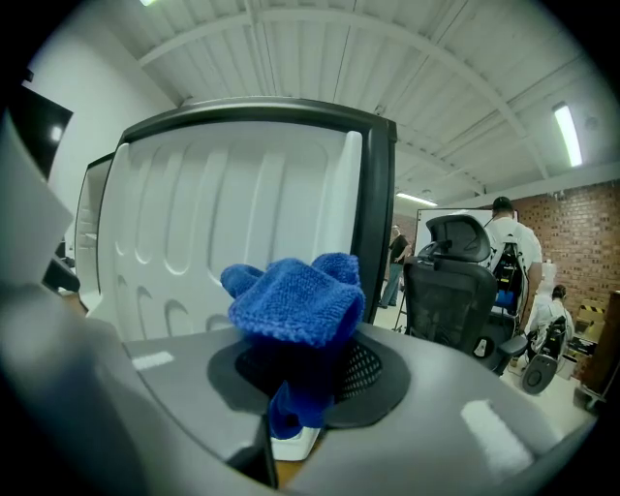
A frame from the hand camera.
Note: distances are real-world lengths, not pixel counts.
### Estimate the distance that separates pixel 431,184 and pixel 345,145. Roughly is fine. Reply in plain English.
Straight-line distance, pixel 431,184 to pixel 345,145: 3819 millimeters.

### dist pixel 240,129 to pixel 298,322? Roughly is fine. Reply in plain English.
Between pixel 240,129 and pixel 298,322, the distance is 181 millimeters.

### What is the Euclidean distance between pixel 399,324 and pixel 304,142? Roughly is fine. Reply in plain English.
The real-world distance between pixel 399,324 and pixel 304,142 is approximately 2535 millimeters.

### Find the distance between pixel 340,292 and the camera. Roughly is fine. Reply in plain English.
Pixel 340,292 sits 64 millimeters from the camera.

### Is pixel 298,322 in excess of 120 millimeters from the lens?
no

